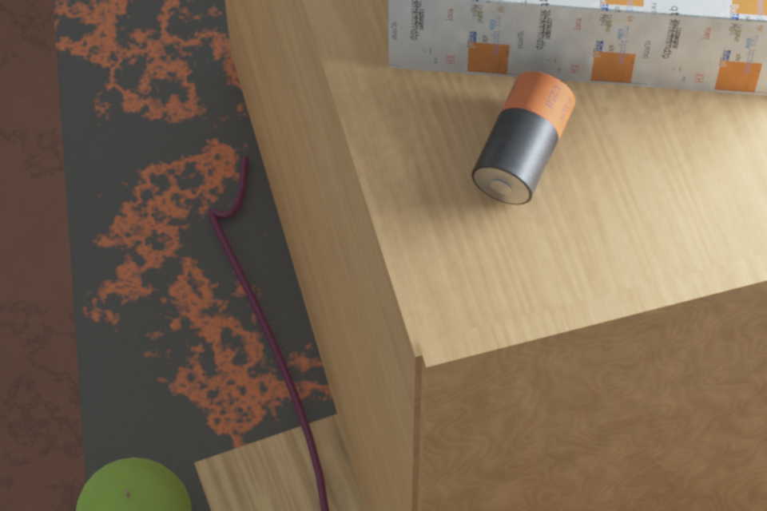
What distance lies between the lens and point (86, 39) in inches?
68.15

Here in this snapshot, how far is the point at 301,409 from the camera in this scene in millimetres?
1574

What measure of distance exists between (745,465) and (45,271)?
54.60 inches

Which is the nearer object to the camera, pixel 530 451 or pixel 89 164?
pixel 530 451

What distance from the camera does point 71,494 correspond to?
7.982 feet

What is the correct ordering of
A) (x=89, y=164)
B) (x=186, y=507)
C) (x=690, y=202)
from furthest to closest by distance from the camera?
(x=89, y=164) → (x=186, y=507) → (x=690, y=202)

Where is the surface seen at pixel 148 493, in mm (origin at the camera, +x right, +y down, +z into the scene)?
(-158, 160, 1474)

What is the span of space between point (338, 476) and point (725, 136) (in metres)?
0.519

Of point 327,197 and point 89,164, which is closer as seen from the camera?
point 327,197

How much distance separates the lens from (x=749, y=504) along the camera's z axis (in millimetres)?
1392

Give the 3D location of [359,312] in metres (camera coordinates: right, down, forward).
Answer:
(-0.014, 0.033, 1.270)

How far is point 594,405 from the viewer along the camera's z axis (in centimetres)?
117.4

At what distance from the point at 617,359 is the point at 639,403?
6.9 centimetres

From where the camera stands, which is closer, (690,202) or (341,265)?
(690,202)

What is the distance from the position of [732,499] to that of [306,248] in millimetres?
339

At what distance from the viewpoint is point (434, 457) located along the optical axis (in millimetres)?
1176

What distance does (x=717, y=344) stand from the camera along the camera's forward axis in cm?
114.8

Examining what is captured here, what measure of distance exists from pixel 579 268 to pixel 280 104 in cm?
39.2

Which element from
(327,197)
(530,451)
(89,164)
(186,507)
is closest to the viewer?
(530,451)

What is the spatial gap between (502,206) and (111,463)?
49.0 cm

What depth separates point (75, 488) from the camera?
243.6 centimetres

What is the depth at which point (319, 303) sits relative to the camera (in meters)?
1.508

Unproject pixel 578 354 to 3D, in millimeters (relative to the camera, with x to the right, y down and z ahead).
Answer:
(99, 50, 1109)
